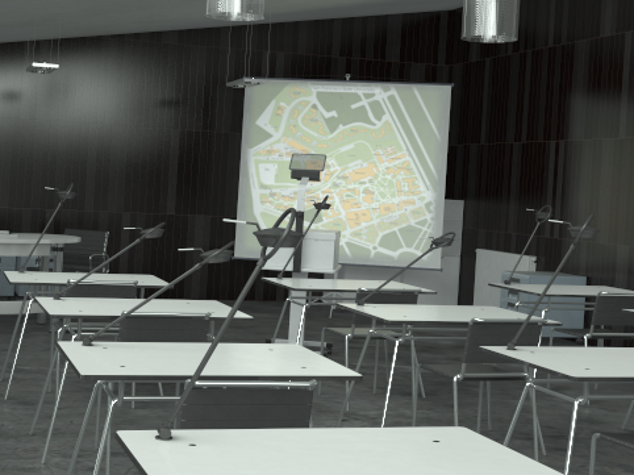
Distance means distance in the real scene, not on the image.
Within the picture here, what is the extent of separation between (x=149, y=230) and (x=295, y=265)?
111 inches

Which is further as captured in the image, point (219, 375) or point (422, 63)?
point (422, 63)

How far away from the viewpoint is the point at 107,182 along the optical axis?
11.7 m

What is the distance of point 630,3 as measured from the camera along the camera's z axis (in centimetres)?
968

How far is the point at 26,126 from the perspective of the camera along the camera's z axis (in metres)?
11.4

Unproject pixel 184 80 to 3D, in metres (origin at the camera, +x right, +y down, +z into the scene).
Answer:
(-1.36, -1.61, 11.89)

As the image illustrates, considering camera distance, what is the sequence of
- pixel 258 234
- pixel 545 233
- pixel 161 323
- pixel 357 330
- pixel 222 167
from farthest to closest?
pixel 222 167
pixel 545 233
pixel 357 330
pixel 161 323
pixel 258 234

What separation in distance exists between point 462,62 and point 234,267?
328cm

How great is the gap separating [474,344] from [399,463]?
110 inches

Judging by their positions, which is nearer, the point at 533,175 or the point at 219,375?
the point at 219,375

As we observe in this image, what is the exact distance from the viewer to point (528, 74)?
11.2 m

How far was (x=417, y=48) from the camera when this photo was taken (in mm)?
12725

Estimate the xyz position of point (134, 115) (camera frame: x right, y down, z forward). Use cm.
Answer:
(-185, -124, 1174)

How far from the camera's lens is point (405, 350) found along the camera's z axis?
916cm

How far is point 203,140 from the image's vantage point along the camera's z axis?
1199 cm

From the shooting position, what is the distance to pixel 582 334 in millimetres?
7341

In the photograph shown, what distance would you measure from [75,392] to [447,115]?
5711mm

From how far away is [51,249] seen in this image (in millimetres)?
8969

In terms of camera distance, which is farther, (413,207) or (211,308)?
(413,207)

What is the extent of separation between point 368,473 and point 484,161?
9.69 m

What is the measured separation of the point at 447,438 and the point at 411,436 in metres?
0.09

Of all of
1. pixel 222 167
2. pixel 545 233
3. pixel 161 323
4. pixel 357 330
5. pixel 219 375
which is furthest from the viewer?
pixel 222 167

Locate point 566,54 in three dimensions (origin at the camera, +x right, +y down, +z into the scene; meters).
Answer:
(2.23, -1.64, 10.57)
